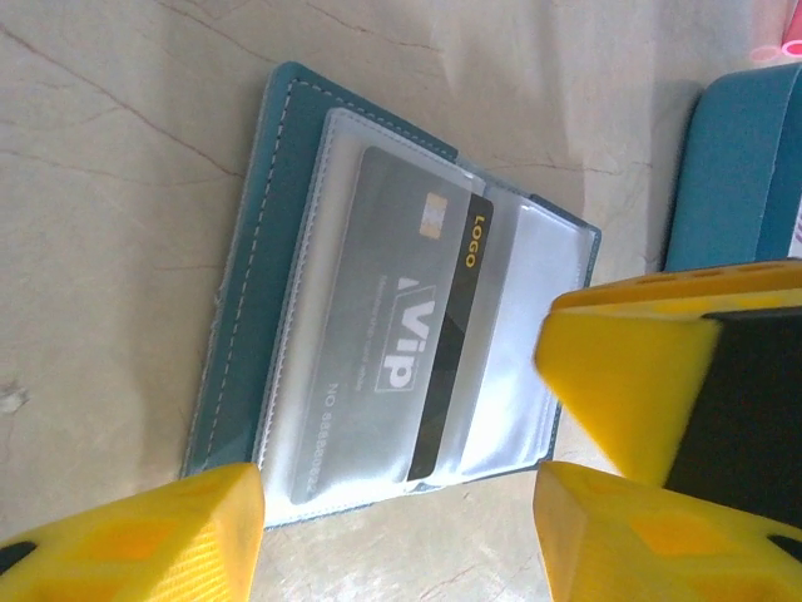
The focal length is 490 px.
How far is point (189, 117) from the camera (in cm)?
9.3
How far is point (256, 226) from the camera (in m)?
0.10
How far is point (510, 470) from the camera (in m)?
0.19
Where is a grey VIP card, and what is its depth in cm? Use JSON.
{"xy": [405, 231], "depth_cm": 12.2}
